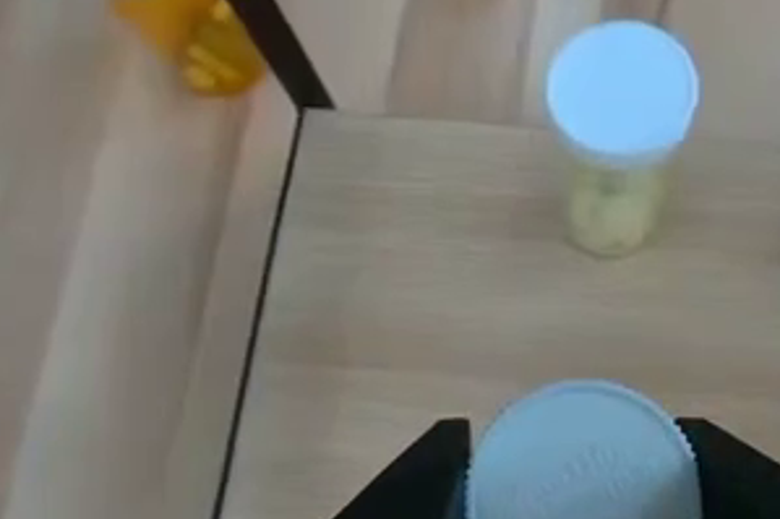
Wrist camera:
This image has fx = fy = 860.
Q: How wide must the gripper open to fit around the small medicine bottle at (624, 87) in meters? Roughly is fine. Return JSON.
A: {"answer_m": 0.02}
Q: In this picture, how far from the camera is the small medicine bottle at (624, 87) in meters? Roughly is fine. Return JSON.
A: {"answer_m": 0.15}
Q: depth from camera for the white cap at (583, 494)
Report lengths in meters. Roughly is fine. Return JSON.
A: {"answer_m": 0.09}
